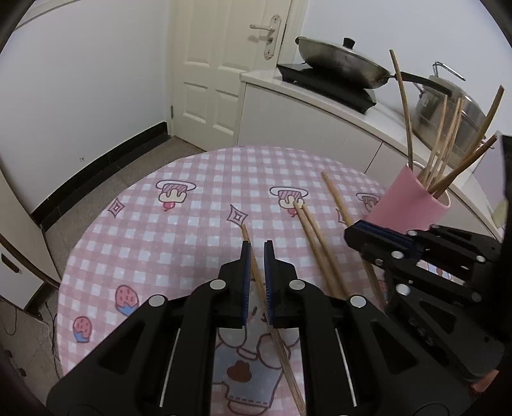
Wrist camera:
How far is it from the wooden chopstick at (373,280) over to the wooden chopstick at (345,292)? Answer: 0.047 metres
